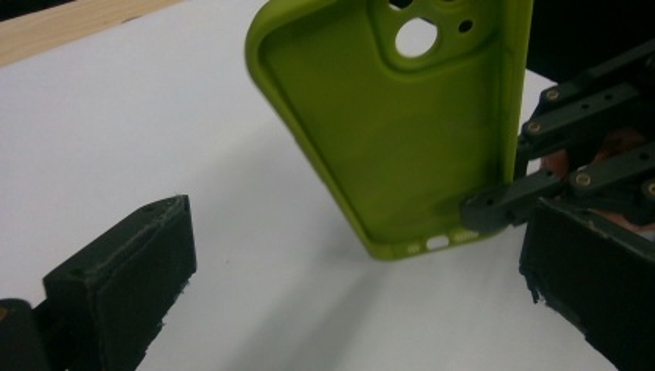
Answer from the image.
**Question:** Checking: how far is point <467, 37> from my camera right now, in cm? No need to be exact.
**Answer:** I'd estimate 10 cm.

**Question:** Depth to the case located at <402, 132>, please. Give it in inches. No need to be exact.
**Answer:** I'd say 5 in.

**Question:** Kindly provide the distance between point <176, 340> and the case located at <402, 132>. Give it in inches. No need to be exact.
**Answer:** Just about 6 in.

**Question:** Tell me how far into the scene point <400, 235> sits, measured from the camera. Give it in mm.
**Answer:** Around 183 mm.

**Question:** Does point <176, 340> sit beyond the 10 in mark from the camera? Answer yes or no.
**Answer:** No

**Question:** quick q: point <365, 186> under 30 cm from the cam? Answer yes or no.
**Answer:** Yes

